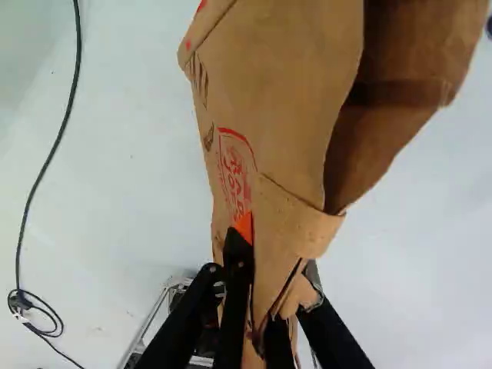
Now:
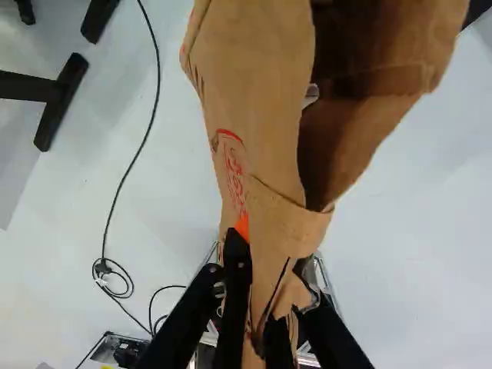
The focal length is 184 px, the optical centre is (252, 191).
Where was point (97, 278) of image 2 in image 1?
[15, 313]
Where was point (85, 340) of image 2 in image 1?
out of view
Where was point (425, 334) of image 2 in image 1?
out of view
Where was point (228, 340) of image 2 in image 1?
on the gripper
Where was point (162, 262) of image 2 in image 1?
[98, 300]
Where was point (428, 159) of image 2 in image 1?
[449, 192]
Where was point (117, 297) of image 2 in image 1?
[44, 335]
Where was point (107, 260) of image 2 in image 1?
[24, 293]
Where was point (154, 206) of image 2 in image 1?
[80, 230]
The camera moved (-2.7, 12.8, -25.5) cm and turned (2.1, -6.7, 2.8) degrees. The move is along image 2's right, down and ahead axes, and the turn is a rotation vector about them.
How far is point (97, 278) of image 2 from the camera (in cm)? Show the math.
In image 1: (15, 313)
Lens distortion: too large to triangulate
Estimated depth ~ 126.0 cm
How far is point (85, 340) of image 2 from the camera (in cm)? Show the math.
In image 1: out of view, so can't triangulate
Estimated depth ~ 151.5 cm
